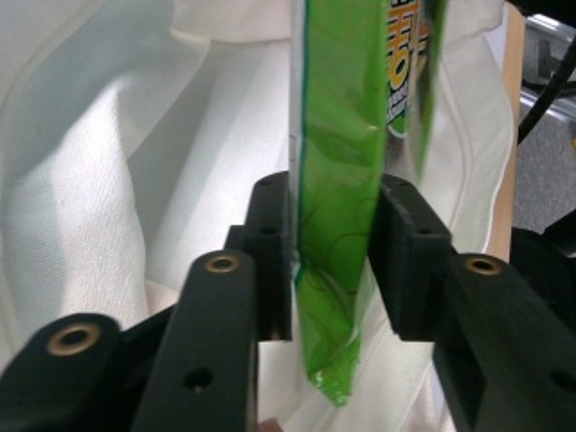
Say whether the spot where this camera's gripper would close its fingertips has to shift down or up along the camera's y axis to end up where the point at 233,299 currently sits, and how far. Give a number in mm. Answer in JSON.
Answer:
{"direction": "down", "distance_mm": 19}

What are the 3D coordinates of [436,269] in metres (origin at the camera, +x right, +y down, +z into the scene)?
(0.031, 0.011, 0.080)

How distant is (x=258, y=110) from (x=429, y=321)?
209 mm

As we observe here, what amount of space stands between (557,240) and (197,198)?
0.504 m

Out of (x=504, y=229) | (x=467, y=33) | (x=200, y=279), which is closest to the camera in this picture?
(x=200, y=279)

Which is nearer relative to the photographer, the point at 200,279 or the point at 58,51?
the point at 200,279

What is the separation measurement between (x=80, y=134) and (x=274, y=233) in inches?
4.03

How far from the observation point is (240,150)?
250 mm

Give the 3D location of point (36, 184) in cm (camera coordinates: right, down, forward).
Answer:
(-8.4, -1.1, 13.3)

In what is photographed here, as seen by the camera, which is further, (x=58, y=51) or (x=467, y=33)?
(x=467, y=33)

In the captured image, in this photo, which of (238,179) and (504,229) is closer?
(238,179)

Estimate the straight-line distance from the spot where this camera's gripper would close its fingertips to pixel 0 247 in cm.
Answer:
8.8

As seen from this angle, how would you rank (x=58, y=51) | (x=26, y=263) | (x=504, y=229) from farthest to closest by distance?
(x=504, y=229), (x=58, y=51), (x=26, y=263)

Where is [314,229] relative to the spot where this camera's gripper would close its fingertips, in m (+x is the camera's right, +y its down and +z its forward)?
(-0.003, 0.008, -0.015)

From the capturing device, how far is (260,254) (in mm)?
83

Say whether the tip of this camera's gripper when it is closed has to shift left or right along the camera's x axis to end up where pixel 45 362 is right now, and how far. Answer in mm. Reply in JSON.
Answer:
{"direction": "left", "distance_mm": 43}

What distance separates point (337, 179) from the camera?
88 millimetres

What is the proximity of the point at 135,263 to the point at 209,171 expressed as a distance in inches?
4.27

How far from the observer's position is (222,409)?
47 mm

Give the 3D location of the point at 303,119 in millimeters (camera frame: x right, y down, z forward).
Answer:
(4, -22, 89)

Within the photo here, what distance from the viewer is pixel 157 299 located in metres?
0.163

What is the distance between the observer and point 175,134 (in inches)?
9.60

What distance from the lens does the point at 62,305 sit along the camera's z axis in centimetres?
12.3

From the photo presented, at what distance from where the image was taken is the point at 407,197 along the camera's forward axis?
0.310 ft

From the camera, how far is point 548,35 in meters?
1.361

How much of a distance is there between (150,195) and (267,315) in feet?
0.535
